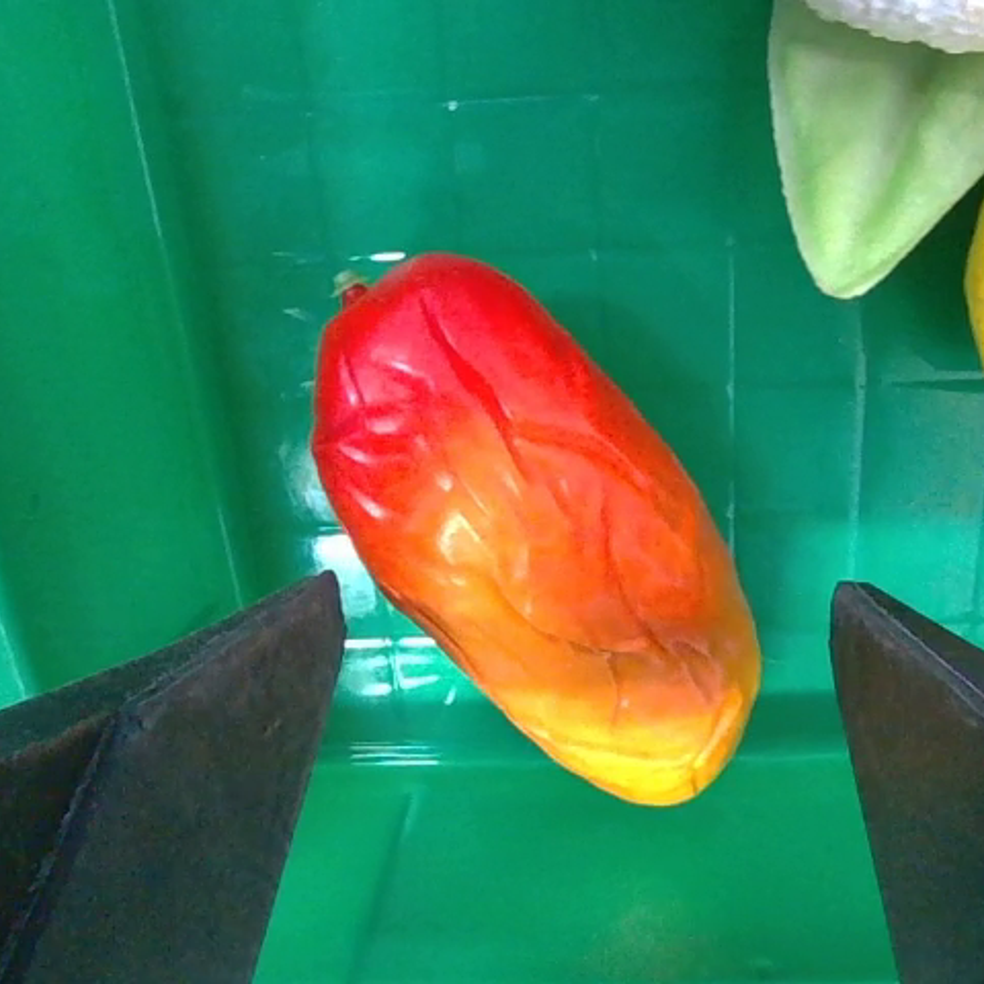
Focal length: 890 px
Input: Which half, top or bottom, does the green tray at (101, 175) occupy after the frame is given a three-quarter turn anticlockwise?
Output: Top
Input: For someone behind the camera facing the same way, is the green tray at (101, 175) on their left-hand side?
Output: Yes
